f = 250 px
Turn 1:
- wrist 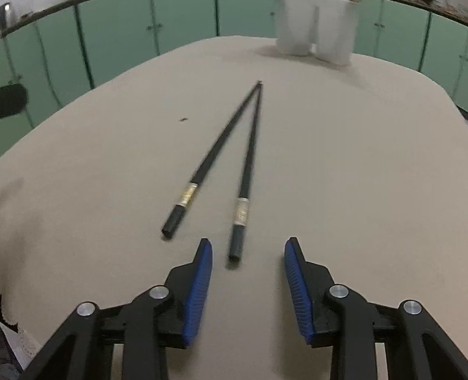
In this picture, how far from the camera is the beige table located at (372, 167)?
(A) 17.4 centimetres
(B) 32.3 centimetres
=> (A) 17.4 centimetres
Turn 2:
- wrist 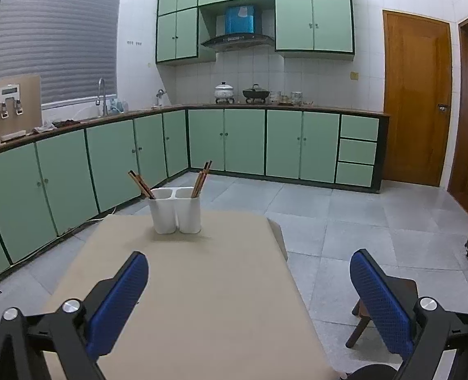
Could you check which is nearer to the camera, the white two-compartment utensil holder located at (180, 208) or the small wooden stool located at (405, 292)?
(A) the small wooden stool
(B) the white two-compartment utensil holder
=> (A) the small wooden stool
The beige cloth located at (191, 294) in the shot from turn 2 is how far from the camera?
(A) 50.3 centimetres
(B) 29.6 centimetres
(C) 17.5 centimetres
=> (A) 50.3 centimetres
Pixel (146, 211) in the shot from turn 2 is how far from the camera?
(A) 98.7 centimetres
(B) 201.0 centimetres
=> (B) 201.0 centimetres
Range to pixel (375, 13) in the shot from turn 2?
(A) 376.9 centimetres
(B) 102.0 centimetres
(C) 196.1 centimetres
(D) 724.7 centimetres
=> (C) 196.1 centimetres
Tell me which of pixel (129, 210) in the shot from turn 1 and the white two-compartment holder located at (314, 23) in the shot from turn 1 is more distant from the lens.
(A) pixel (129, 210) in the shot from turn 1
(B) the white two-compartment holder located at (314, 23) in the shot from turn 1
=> (B) the white two-compartment holder located at (314, 23) in the shot from turn 1
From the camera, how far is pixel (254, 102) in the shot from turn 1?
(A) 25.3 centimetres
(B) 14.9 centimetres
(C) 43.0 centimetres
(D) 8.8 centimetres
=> (A) 25.3 centimetres
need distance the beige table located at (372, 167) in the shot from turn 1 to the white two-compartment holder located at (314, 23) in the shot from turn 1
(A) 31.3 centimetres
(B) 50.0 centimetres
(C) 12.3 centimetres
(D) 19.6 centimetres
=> (A) 31.3 centimetres
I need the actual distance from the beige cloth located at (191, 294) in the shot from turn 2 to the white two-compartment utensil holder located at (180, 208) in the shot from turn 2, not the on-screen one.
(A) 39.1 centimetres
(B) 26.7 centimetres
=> (B) 26.7 centimetres
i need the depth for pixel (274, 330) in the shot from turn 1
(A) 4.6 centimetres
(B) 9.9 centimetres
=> (B) 9.9 centimetres
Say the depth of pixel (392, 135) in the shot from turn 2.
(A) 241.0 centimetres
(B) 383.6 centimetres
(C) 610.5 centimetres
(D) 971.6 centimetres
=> (A) 241.0 centimetres
